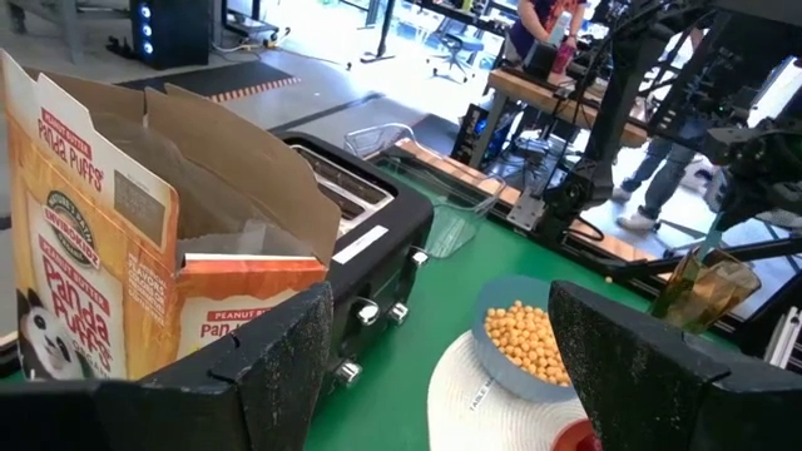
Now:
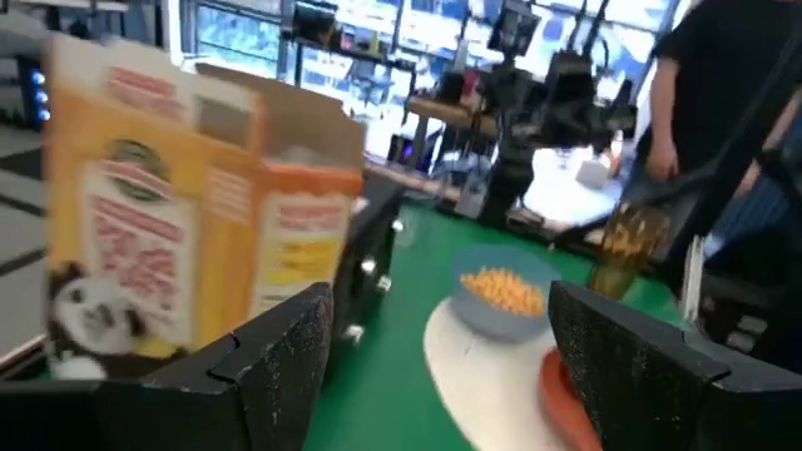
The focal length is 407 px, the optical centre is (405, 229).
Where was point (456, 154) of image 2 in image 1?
[535, 133]
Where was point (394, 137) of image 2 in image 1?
[471, 106]
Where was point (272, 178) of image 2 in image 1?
[192, 284]
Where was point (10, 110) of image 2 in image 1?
[121, 40]
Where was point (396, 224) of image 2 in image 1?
[419, 255]
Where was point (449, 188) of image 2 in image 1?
[508, 188]
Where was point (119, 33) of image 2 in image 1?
out of view
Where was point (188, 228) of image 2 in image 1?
[116, 305]
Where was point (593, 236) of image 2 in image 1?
[659, 275]
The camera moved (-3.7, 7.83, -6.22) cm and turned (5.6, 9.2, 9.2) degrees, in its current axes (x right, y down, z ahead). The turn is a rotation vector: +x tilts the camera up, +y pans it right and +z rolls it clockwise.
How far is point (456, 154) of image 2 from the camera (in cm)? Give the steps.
In image 1: (535, 133)
Lens distortion: small
Without the rotation = (535, 133) rotated by (-5.6, -9.2, -9.2) degrees = (452, 163)
Parallax in y = 163 - 154 = 9 px, too small to triangulate
Estimated depth ≈ 331.3 cm
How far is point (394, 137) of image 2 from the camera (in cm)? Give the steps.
In image 1: (471, 106)
Lens distortion: small
Without the rotation = (471, 106) rotated by (-5.6, -9.2, -9.2) degrees = (388, 146)
Parallax in y = 146 - 137 = 9 px, too small to triangulate
Estimated depth ≈ 284.5 cm
